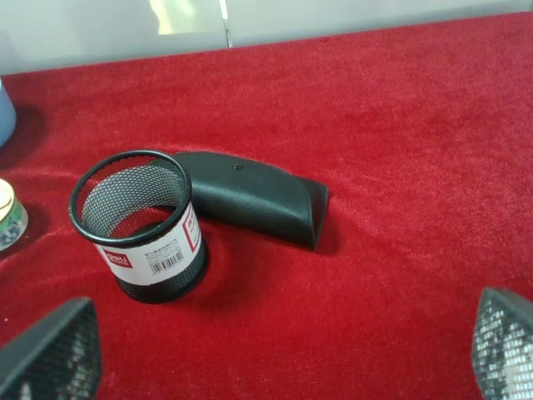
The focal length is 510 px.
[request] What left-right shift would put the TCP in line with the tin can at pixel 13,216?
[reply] 8.7 in to the left
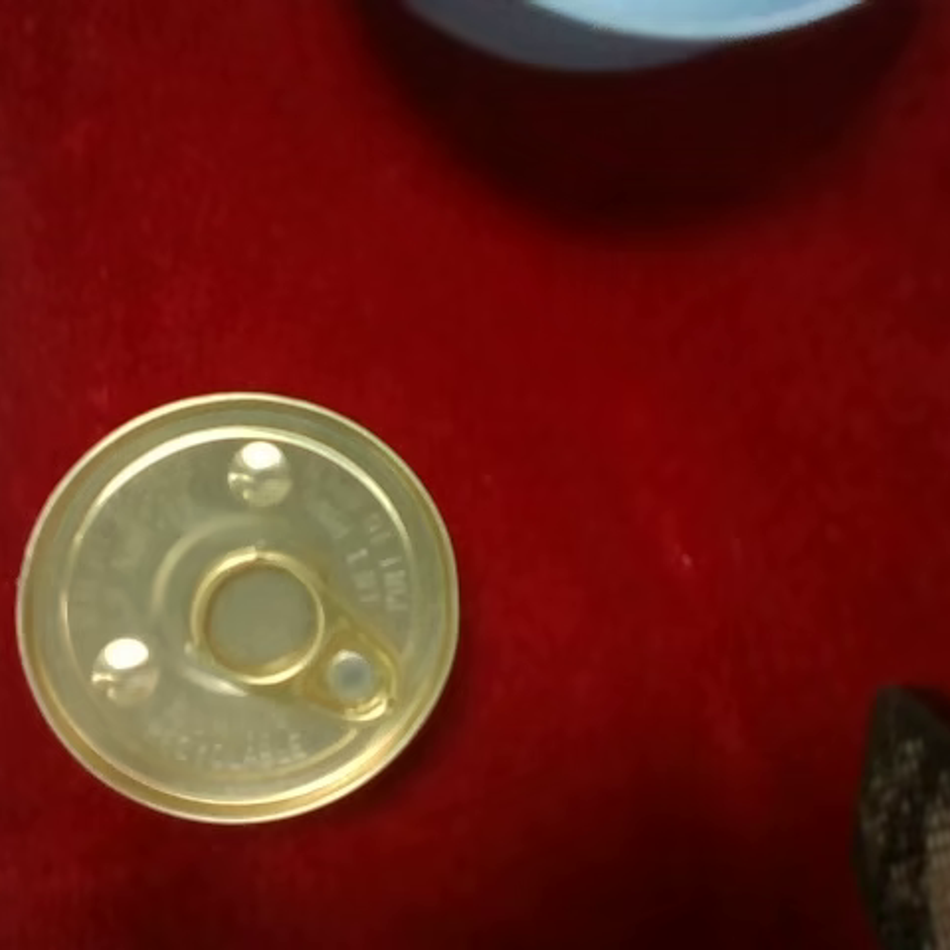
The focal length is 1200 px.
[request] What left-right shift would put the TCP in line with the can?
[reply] 0.8 in to the left
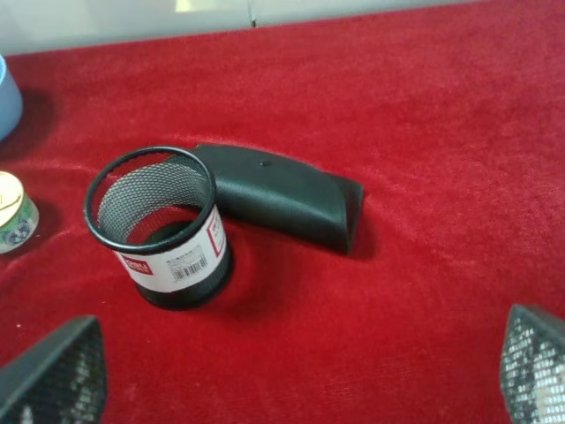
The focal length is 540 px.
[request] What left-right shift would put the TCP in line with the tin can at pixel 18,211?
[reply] 8.3 in to the left
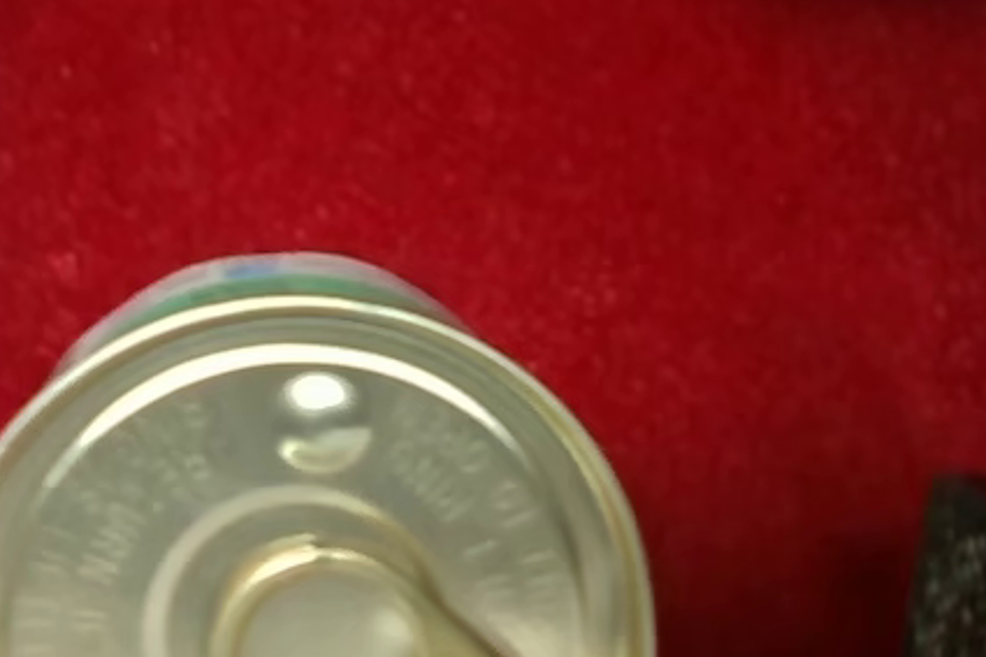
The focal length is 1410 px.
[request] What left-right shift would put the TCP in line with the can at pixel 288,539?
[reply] 0.3 in to the left
